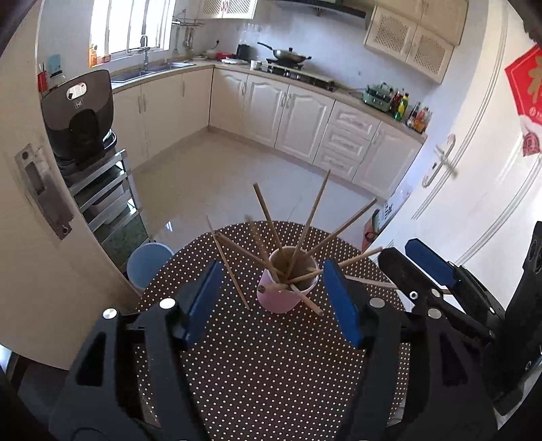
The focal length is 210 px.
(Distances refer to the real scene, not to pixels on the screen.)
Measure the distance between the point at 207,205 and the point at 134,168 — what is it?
73.9 centimetres

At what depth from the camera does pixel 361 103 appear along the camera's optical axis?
1.449 metres

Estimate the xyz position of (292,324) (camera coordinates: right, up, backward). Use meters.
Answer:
(0.035, -0.209, -0.334)

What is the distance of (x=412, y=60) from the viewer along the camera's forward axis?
3.640 feet

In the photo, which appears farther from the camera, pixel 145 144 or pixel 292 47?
pixel 292 47

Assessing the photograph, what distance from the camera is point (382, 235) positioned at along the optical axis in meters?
0.926

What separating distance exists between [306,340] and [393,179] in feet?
5.673

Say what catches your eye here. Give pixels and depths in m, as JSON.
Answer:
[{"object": "tiled floor", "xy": [216, 176], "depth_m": 1.623}, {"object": "dotted round counter", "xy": [271, 366], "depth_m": 0.273}]

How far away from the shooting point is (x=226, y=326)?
12.19 inches

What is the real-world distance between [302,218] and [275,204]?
22.1 cm

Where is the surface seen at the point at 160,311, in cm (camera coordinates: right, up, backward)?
(-4.4, -4.1, -6.7)

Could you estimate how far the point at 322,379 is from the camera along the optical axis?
262mm

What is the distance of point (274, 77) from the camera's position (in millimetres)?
1538

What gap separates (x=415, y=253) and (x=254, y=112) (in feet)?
6.453

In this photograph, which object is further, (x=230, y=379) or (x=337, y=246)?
(x=337, y=246)

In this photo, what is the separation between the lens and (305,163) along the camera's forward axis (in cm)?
194.8

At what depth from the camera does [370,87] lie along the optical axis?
1.397m

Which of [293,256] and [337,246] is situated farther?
[337,246]
